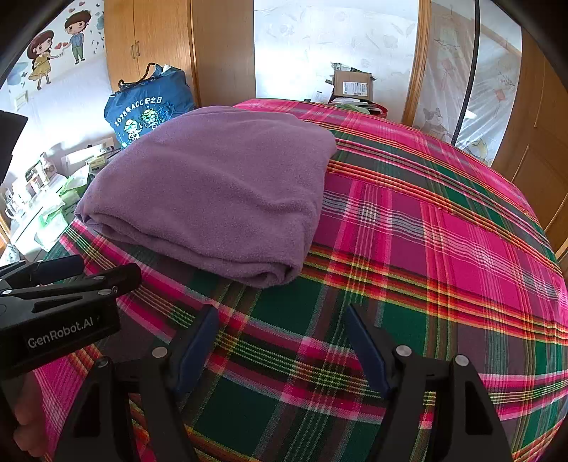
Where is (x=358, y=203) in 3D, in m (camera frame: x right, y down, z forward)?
(0.070, -0.042, 0.188)

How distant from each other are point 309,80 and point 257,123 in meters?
1.208

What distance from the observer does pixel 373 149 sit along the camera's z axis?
26.8 cm

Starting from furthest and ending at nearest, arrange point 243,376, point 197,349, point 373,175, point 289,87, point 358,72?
point 289,87 > point 358,72 > point 373,175 > point 243,376 > point 197,349

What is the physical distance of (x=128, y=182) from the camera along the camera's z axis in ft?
0.457

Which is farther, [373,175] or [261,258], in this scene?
[373,175]

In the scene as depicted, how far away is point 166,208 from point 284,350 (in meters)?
0.117

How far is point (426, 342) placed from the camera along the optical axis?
0.107m

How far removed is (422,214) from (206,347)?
0.703 feet

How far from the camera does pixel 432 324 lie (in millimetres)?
114

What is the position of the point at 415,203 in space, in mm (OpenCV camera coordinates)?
(138, -47, 192)

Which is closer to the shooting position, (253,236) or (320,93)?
(253,236)

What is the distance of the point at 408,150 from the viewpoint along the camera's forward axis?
0.282 meters

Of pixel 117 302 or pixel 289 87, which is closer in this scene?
pixel 117 302

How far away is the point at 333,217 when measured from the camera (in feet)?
0.572

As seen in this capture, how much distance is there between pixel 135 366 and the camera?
0.202 ft

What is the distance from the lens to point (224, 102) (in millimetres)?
974

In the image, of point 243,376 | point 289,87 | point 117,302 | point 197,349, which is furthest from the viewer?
point 289,87

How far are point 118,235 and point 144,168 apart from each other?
0.064 meters

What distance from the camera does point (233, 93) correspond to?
3.298 feet

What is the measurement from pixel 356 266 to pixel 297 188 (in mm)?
66

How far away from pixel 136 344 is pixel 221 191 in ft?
0.381

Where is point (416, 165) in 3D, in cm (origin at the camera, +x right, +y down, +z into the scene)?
(19.1, -11.9, 24.9)
